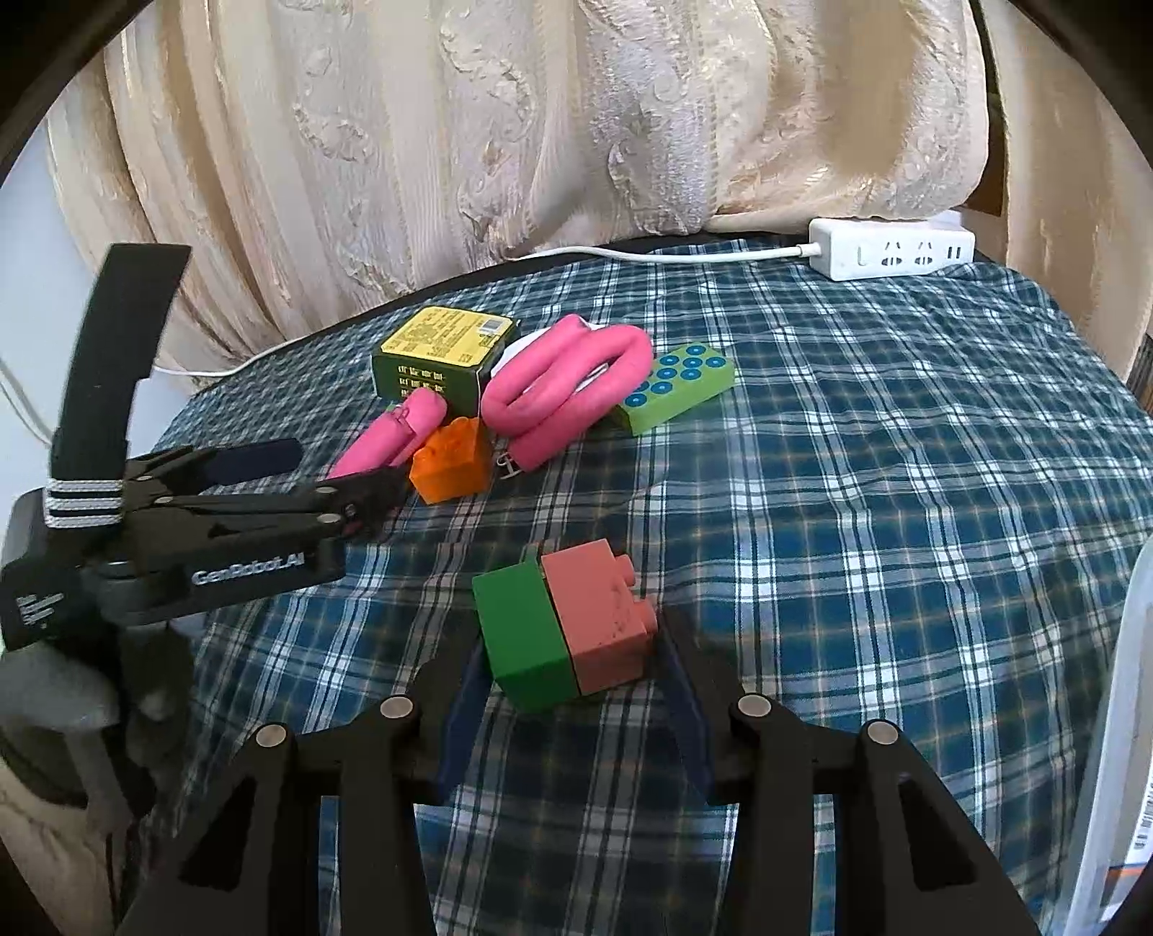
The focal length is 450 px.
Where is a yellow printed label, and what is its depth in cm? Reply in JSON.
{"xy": [446, 336], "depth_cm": 22.2}
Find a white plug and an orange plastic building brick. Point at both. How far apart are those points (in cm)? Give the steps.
White plug: pixel (855, 248), depth ≈ 23.9 cm
Orange plastic building brick: pixel (454, 463), depth ≈ 18.3 cm
Offset in the image plane ≈ 30.7 cm
Depth offset = 23.9 − 18.3 = 5.6 cm
Straight-line distance = √(offset in the image plane² + depth offset²) = √(30.7² + 5.6²) = 31.2 cm
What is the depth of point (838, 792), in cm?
6.1
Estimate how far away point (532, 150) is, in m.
0.298
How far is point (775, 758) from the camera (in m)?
0.061
